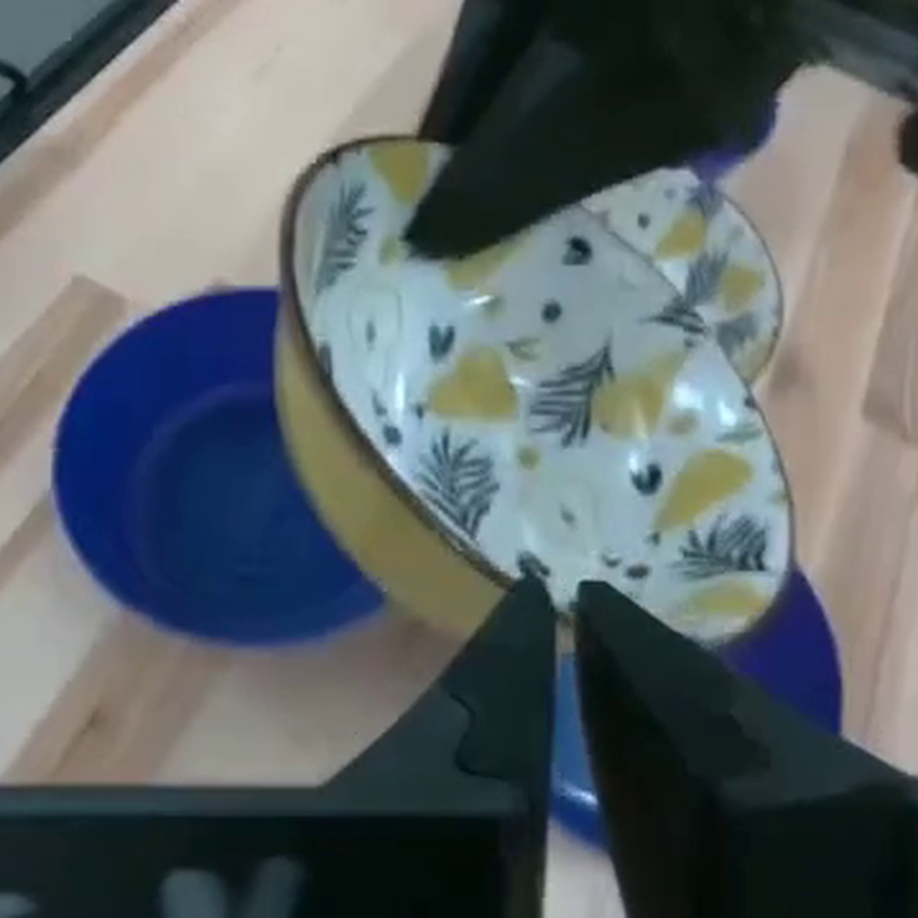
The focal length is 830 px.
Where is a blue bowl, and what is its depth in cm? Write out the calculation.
Pixel: (187, 518)
Edges: (140, 322), (250, 643)
Size in pixels = √((250 − 140)² + (643 − 322)²) = 339 px
Actual size ≈ 10.6 cm
Depth = focal length × actual size / size in pixels = 830 × 10.6 / 339 = 26.0 cm
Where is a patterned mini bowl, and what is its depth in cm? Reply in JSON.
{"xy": [526, 429], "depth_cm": 20.2}
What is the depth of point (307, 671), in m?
0.263
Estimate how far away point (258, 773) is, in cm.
24.6
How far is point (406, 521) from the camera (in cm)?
12.4
